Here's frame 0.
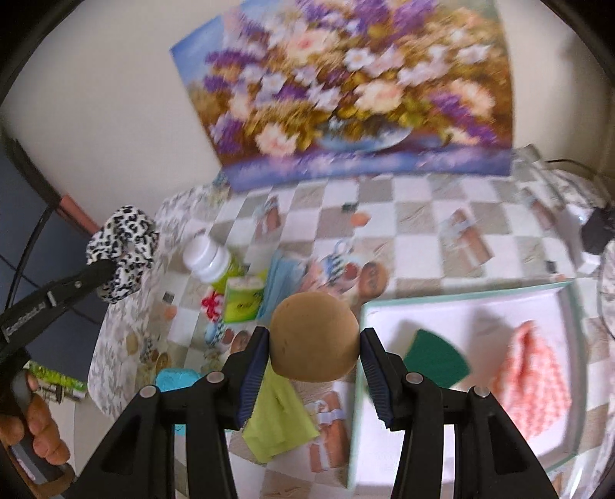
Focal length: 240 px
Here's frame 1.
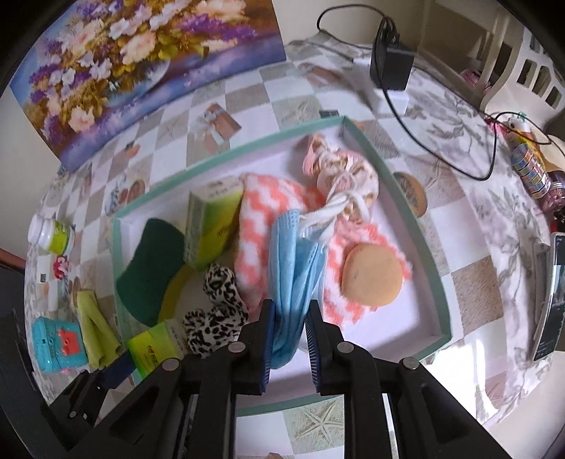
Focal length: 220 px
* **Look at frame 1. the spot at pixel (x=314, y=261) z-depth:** 0.12 m
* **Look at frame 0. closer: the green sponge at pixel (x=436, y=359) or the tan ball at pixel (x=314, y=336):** the tan ball
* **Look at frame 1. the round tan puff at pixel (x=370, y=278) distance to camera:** 0.15 m
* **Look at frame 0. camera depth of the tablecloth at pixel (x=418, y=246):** 0.30 m
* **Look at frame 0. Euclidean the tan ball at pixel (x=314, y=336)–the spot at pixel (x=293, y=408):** 0.19 m
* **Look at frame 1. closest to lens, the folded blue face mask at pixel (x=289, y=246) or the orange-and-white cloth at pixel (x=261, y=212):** the folded blue face mask
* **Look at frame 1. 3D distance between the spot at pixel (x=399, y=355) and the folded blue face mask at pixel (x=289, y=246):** 0.14 m
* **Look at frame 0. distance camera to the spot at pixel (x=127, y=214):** 0.14 m
